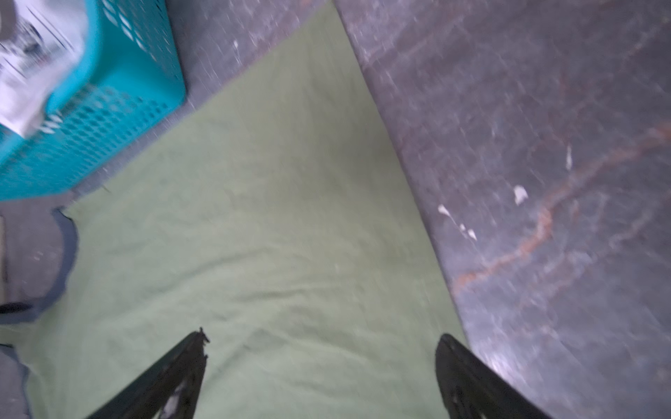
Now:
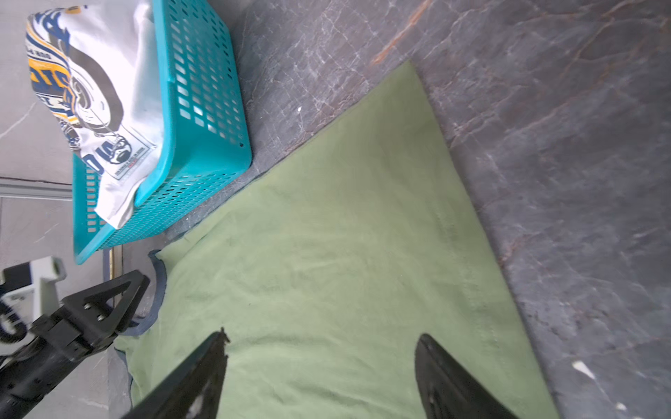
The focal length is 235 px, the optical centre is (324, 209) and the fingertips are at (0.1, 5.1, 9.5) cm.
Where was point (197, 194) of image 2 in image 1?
[122, 130]
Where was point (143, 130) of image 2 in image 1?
[59, 25]
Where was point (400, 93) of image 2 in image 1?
[324, 26]
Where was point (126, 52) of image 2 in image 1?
out of view
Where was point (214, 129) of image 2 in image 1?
[144, 47]
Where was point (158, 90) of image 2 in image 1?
out of view
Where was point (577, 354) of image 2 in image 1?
[440, 201]
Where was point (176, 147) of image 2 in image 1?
[101, 50]
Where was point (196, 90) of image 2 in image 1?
[121, 2]
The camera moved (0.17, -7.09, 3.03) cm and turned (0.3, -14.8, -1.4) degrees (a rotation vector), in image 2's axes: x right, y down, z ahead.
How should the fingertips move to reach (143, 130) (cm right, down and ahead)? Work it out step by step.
In image 1: (59, 25)
Lens distortion: small, but non-square pixels can throw off triangulation
Estimated depth ≈ 18.3 cm
Right of the camera ≈ -14.1 cm
Down from the camera ≈ -5.7 cm
Offset = (right, down, depth) − fingertips = (-14.1, -5.7, 18.3) − (0.1, 5.1, 9.5) = (-14.2, -10.8, 8.8) cm
Between the fingers? no
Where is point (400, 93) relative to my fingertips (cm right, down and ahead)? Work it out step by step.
In image 1: (324, 26)
Lens distortion: small, but non-square pixels can throw off triangulation
Estimated depth ≈ 17.8 cm
Right of the camera ≈ 5.8 cm
Down from the camera ≈ -8.2 cm
Offset = (right, down, depth) − fingertips = (5.8, -8.2, 17.8) − (0.1, 5.1, 9.5) = (5.7, -13.3, 8.3) cm
Between the fingers? no
